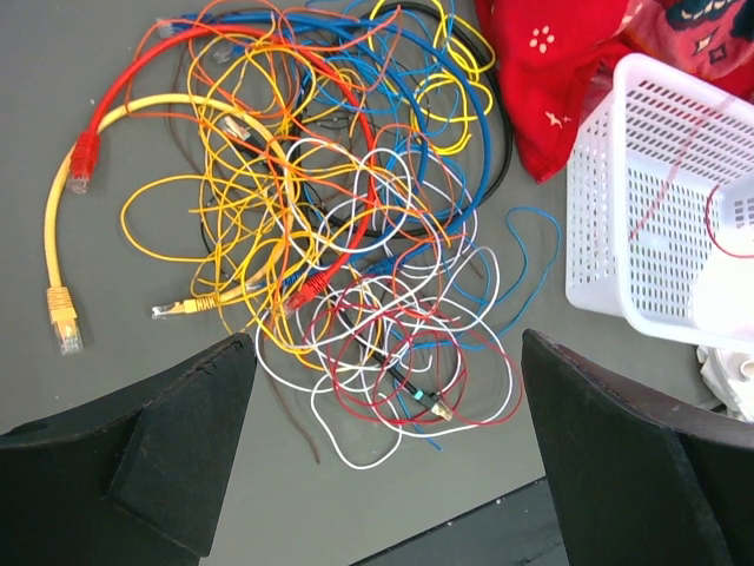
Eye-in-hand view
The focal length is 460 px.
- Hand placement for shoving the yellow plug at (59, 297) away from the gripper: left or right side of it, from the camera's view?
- right
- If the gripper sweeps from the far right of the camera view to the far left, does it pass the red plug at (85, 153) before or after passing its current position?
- after
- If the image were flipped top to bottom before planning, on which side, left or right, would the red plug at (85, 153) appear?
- left
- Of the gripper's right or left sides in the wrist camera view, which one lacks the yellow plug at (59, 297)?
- right
